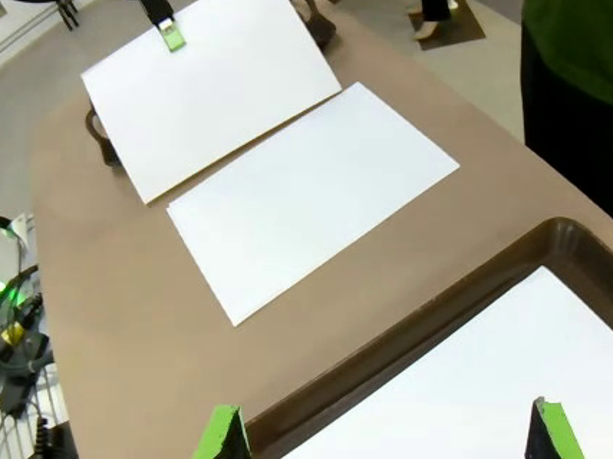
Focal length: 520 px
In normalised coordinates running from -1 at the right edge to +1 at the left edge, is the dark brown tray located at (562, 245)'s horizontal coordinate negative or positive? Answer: negative
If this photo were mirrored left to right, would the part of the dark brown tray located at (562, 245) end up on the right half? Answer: no
